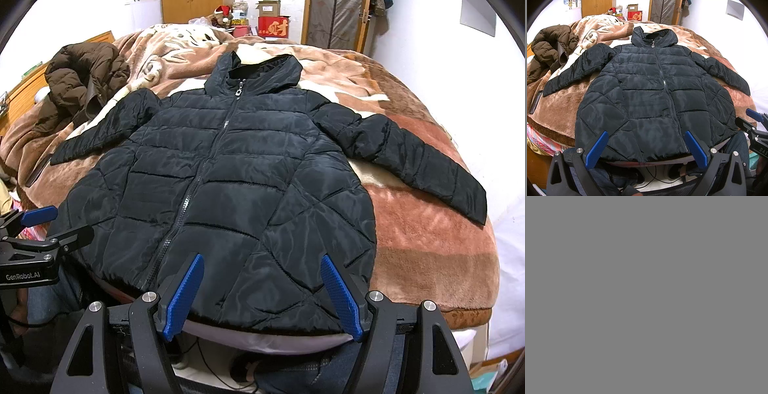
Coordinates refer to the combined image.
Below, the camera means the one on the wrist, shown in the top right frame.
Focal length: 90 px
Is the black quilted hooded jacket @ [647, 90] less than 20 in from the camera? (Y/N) Y.
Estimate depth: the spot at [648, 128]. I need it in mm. 202 mm, roughly.
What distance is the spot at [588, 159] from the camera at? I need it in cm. 5.7 cm, roughly.
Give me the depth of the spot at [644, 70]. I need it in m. Close to 0.322 m.
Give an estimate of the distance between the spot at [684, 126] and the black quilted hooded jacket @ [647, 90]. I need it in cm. ~13.9 cm
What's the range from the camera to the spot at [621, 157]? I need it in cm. Close to 15.2 cm.
